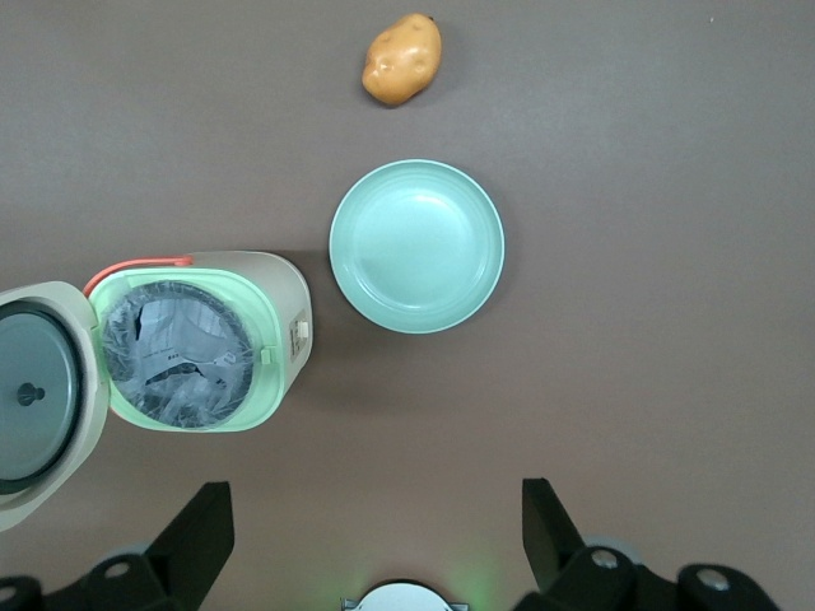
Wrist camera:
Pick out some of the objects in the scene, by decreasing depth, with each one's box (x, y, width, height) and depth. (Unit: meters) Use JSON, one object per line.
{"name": "turquoise plate", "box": [330, 159, 174, 175], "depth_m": 0.575}
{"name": "yellow potato", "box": [362, 13, 80, 93], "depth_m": 0.486}

